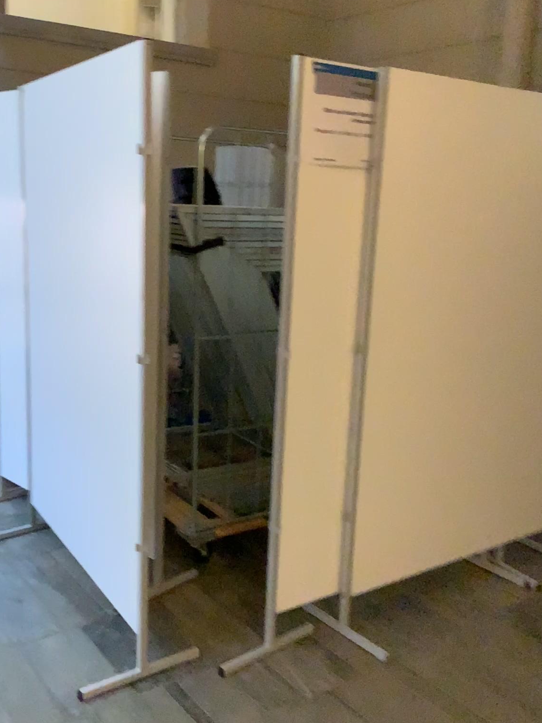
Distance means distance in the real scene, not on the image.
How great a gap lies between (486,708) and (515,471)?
3.73 feet

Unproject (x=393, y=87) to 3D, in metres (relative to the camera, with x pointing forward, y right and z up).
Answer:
(2.45, 0.39, 0.88)

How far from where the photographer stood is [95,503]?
2685 mm

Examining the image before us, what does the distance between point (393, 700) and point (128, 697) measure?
2.68 ft

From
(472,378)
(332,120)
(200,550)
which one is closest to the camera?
(332,120)

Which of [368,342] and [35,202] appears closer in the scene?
[368,342]

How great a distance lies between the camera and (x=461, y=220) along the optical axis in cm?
276

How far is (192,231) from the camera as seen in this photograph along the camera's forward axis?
2886 millimetres

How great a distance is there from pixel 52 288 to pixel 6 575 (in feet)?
3.80

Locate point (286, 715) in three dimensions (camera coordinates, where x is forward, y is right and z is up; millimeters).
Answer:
(2298, 44, -1058)

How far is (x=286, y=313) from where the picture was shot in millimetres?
2438

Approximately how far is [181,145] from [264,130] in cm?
42

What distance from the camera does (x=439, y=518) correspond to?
304 cm

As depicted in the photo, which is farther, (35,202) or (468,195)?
(35,202)

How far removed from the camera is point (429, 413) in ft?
9.38

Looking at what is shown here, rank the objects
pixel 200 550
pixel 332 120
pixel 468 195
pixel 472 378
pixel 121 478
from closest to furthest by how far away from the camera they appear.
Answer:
1. pixel 332 120
2. pixel 121 478
3. pixel 468 195
4. pixel 472 378
5. pixel 200 550

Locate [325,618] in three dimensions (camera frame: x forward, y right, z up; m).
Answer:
(2.74, 0.19, -0.92)

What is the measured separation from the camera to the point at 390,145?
2487 millimetres

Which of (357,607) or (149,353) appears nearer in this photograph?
(149,353)

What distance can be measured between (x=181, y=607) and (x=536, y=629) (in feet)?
4.28

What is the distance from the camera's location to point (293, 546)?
2624 mm

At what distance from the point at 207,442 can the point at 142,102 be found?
1846mm

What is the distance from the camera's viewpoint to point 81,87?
7.99 feet
